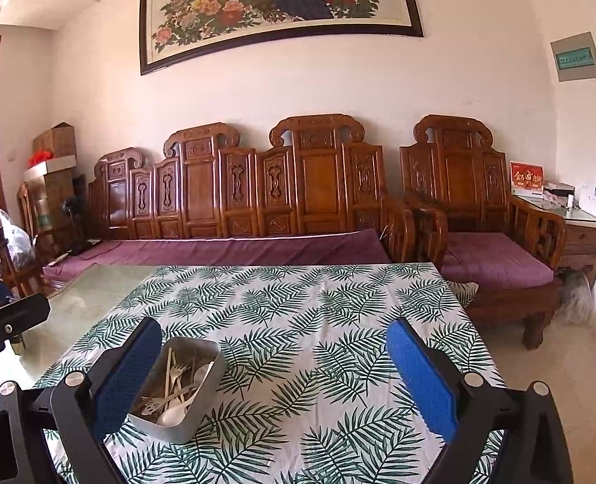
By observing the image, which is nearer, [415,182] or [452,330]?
[452,330]

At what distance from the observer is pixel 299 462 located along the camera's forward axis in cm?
29.8

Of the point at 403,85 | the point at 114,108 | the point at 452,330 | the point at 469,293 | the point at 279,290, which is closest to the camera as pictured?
the point at 452,330

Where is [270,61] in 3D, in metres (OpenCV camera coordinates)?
(-0.137, -1.046, 1.357)

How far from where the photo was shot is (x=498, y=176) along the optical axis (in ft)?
4.24

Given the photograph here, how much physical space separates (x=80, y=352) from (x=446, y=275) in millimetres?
1185

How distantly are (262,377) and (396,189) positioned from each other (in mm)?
1328

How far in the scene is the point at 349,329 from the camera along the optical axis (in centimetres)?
58.4

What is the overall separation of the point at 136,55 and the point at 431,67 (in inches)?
76.40

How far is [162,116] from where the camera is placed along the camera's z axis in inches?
60.44

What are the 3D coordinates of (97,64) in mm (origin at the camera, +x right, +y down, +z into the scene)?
(-1542, -1427, 1419)

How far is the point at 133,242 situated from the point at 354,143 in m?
1.50

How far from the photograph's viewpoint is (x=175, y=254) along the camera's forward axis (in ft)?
4.45

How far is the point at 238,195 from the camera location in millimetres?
1549

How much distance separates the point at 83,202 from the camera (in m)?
1.68

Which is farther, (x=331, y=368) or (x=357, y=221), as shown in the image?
(x=357, y=221)

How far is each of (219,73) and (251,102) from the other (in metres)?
0.29

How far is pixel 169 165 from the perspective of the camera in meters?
1.59

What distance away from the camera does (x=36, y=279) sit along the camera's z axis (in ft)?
4.15

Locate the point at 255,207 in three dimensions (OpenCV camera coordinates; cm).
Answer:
(-23.9, -19.5, 154.0)

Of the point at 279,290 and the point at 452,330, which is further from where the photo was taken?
the point at 279,290

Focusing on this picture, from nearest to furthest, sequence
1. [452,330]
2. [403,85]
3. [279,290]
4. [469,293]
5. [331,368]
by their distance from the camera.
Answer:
[331,368] → [452,330] → [279,290] → [469,293] → [403,85]

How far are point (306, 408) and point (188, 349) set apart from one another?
0.26 m
